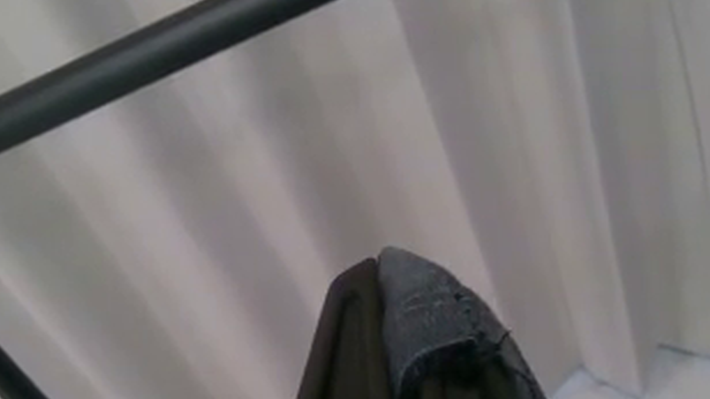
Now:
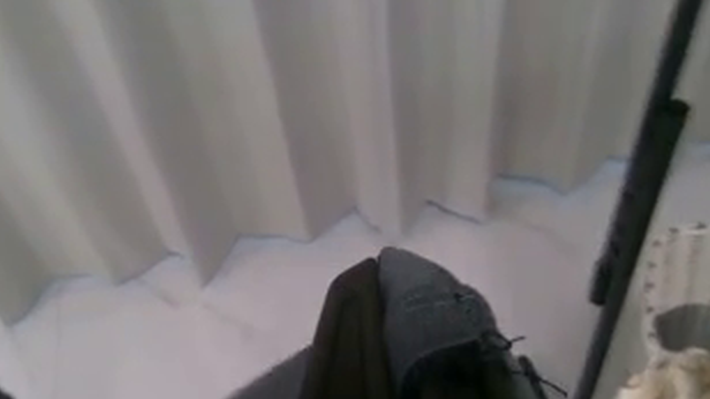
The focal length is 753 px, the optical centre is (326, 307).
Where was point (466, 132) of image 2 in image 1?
[697, 267]
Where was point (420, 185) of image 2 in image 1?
[652, 330]
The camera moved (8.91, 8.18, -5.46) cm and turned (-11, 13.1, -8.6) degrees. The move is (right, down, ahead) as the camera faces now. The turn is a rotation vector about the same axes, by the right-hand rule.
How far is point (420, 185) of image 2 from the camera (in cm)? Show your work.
Match in image 1: (652, 330)
Lens distortion: small
Corrected for the turn = (652, 330) rotated by (11, -13.1, 8.6) degrees = (469, 221)
Disparity in x = 469 - 420 = 49 px
Pixels from centre = 469 - 326 = 143 px
Depth = (focal length * move right - pixels from centre * move ahead) / disparity = (753 * 8.91 - 143 * (-5.46)) / 49 = (6709.23 - (-780.78)) / 49 = 7490.01 / 49 = 152.9 cm
